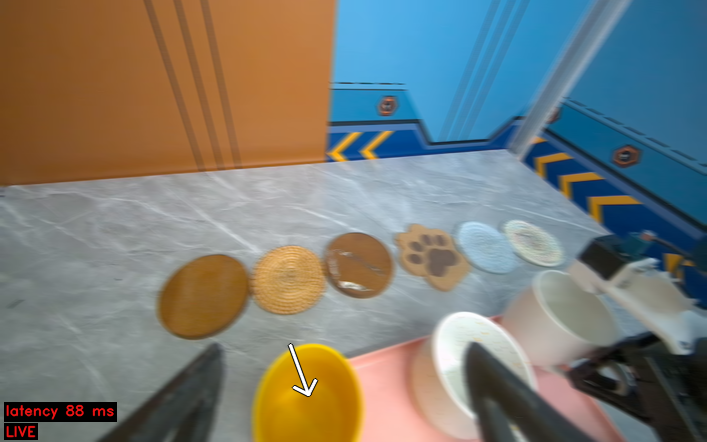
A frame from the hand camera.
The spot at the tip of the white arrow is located 22 cm from the end effector's fingertips.
